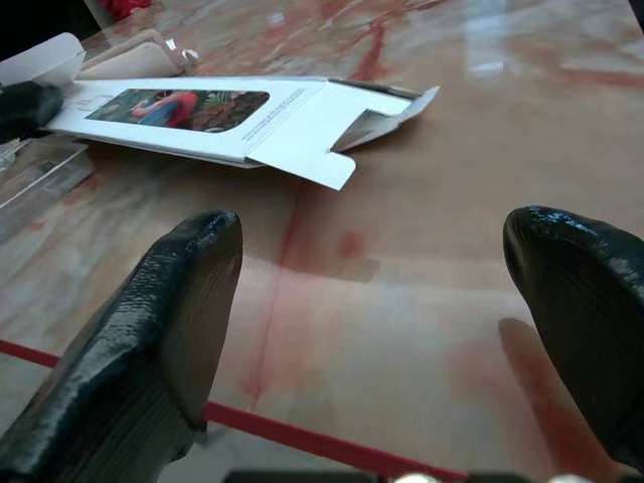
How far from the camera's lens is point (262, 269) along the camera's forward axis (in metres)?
0.151

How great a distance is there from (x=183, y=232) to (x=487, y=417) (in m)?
0.079

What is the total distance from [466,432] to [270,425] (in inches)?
1.94

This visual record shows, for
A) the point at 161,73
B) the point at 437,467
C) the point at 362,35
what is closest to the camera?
the point at 437,467

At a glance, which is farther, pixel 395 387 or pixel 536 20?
pixel 536 20

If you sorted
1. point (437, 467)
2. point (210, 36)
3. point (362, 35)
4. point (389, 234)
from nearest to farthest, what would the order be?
point (437, 467) < point (389, 234) < point (362, 35) < point (210, 36)

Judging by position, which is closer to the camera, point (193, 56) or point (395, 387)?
point (395, 387)

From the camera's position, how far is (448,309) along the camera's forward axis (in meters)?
0.116

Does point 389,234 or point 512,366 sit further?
point 389,234

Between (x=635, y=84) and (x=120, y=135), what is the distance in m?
0.232

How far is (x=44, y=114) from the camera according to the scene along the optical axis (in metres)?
0.240

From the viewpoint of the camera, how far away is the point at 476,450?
89 millimetres

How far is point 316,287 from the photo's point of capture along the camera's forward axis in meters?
0.137

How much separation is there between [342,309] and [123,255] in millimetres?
114

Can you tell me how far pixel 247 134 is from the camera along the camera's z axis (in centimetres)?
16.2

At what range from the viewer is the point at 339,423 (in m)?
0.102

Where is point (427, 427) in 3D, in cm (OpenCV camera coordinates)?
(2.6, 4.5, 9.5)

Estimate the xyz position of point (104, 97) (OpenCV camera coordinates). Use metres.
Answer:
(-0.134, -0.087, 0.254)

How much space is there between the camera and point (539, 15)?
9.70 inches

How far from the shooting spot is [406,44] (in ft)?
0.894

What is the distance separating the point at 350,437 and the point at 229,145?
0.368 ft

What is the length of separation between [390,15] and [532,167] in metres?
0.239

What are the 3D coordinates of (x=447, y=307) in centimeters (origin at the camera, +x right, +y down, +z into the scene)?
(3.7, 2.0, 11.6)
